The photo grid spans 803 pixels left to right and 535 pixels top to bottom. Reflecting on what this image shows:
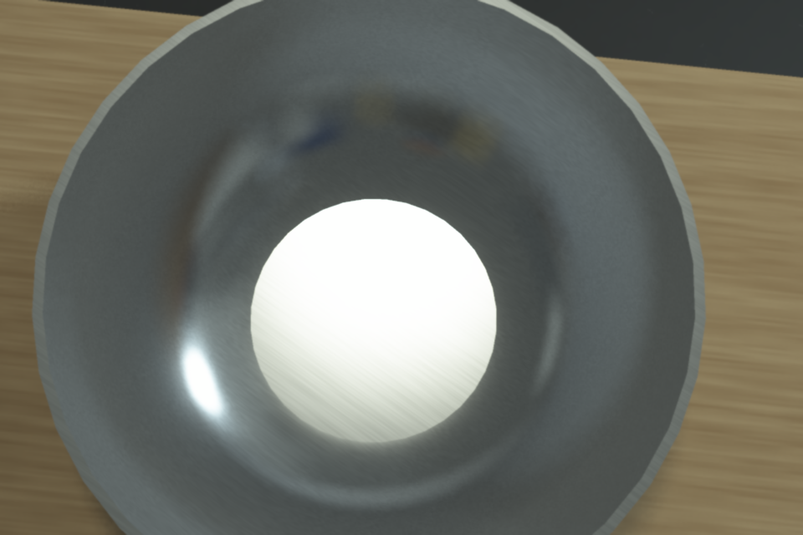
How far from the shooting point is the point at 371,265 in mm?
444

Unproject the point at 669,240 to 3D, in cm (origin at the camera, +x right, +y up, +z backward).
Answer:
(7.8, 0.8, -39.7)

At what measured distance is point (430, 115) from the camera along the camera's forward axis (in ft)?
1.441

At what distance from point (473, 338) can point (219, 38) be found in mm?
124

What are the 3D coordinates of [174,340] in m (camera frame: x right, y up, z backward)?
(-0.071, -0.023, -0.429)

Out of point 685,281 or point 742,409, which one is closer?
point 685,281

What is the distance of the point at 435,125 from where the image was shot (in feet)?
1.445

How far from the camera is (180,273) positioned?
0.433 meters

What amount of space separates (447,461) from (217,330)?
8.5 centimetres

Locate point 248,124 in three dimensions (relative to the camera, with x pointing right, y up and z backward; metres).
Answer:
(-0.049, 0.046, -0.434)

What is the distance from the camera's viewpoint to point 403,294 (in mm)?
442

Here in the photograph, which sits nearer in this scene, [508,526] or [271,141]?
[508,526]

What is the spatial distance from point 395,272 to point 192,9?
0.998 m

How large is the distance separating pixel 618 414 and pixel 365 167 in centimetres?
11.6

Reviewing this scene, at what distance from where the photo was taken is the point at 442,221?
1.465 ft

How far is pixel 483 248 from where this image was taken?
44.4 cm

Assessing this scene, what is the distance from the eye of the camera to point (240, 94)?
0.427 meters

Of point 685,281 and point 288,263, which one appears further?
point 288,263

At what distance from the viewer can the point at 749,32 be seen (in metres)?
1.376

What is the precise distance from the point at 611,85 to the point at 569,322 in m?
0.078

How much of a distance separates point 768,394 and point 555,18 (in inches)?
38.80
